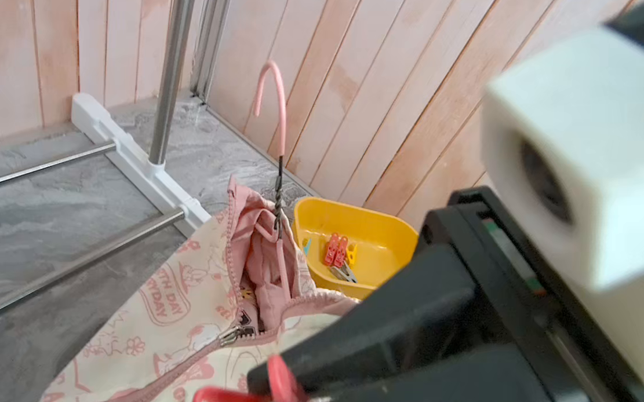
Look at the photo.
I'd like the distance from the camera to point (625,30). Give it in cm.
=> 7.0 cm
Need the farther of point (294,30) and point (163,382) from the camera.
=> Point (294,30)
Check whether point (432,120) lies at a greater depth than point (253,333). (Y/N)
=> Y
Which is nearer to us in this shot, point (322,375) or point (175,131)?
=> Point (322,375)
